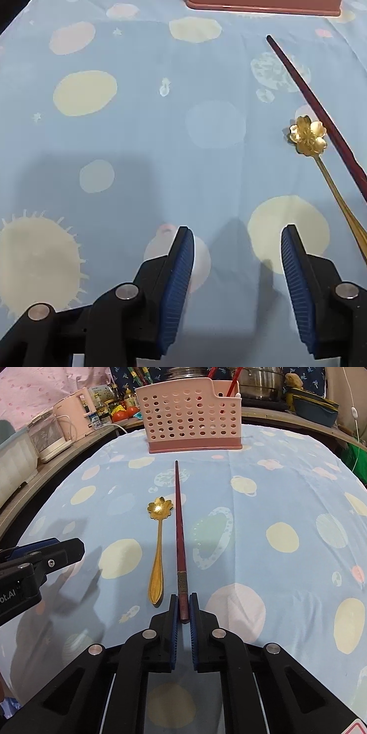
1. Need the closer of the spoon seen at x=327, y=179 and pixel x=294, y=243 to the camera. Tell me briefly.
pixel x=294, y=243
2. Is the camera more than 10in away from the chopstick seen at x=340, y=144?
nope
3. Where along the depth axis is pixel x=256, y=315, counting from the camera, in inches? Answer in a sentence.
The camera is 5.5in from pixel x=256, y=315.
